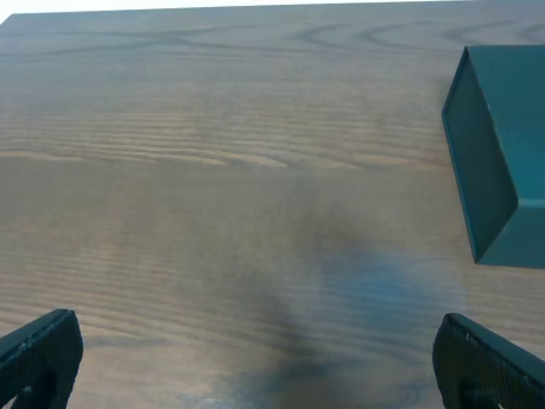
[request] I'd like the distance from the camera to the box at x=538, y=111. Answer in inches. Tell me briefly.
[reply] Somewhere near 11.3 inches.
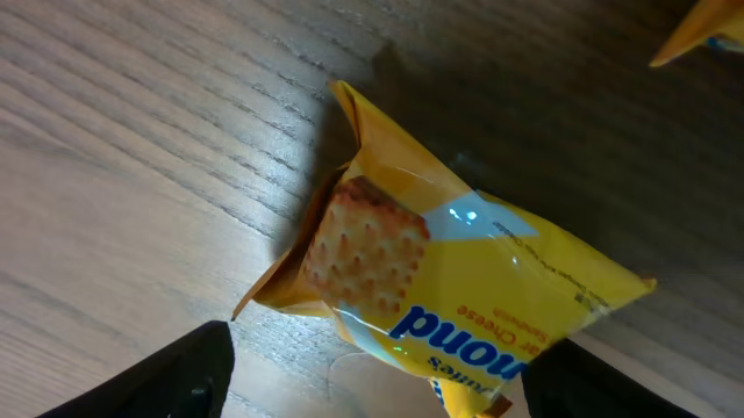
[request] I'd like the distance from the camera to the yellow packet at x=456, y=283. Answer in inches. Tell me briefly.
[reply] Somewhere near 2.7 inches.
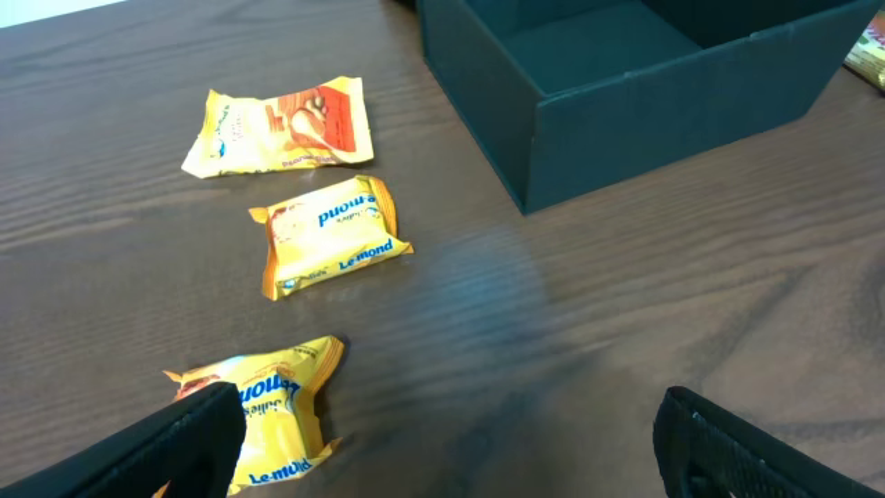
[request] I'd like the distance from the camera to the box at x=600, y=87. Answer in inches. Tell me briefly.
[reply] Somewhere near 8.0 inches.
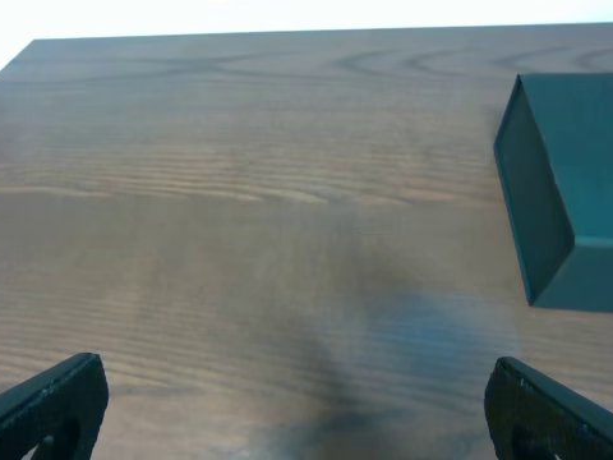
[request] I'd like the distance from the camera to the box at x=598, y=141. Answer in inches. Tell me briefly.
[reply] Somewhere near 11.5 inches.
